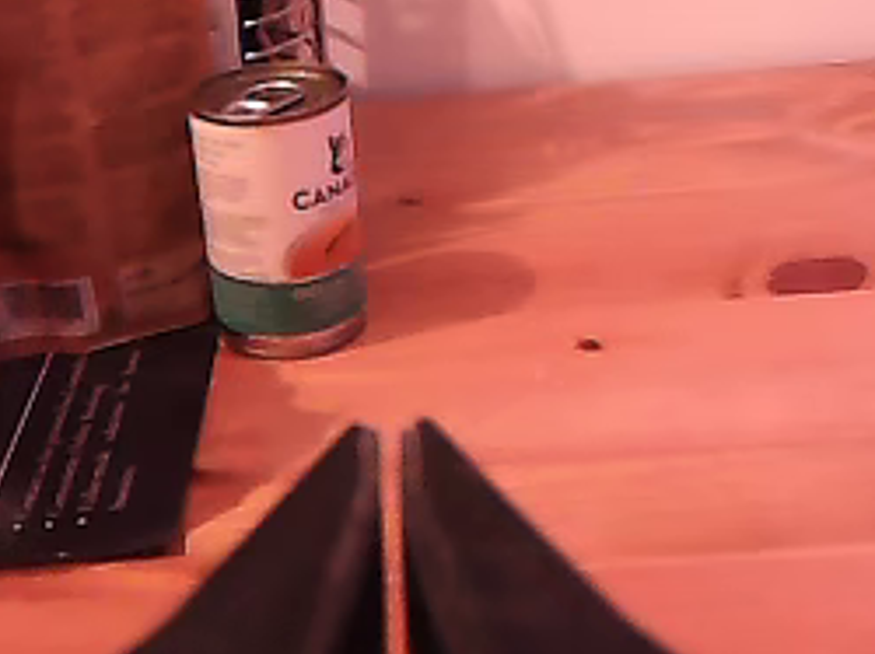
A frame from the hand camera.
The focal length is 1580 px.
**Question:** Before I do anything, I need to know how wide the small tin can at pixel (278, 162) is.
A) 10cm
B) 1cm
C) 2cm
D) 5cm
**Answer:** D

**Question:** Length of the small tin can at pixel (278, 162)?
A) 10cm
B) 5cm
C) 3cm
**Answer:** A

